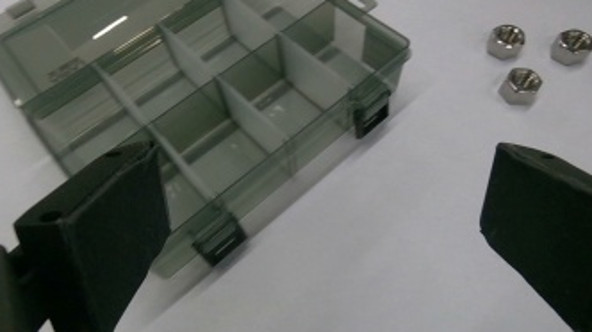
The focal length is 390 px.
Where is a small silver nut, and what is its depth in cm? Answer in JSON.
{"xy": [507, 41], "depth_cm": 26.5}
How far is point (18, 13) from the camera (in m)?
0.31
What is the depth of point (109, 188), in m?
0.07
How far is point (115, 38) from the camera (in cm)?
29.3
